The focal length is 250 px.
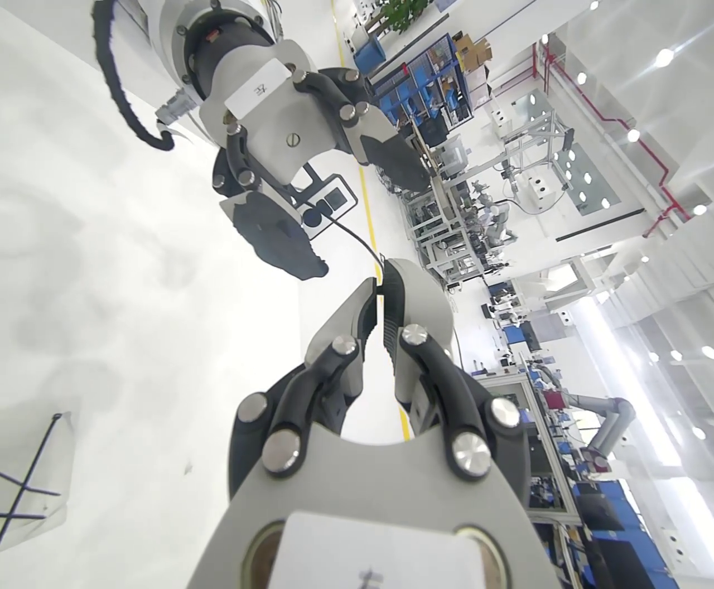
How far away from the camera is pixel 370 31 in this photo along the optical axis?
195.42 inches

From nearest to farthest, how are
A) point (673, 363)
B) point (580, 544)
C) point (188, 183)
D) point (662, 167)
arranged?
point (188, 183)
point (580, 544)
point (662, 167)
point (673, 363)

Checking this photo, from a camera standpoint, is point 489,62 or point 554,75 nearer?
point 489,62

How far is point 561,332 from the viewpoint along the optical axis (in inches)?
267.07

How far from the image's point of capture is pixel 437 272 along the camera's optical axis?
14.848ft

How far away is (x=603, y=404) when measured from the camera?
2.62m

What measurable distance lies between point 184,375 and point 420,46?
627.6cm

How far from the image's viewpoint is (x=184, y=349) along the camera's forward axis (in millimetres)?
332

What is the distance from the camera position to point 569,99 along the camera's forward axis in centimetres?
628.6

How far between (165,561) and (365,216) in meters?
2.71

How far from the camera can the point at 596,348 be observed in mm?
6469

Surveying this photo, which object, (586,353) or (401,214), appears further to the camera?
(586,353)

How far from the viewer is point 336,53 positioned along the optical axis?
13.132ft

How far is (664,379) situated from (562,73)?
7845mm

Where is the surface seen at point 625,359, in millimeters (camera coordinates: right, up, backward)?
(6108, -2077, -6170)

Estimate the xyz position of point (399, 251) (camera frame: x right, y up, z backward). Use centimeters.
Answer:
(28.3, 31.7, -333.5)

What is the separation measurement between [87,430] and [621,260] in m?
9.00
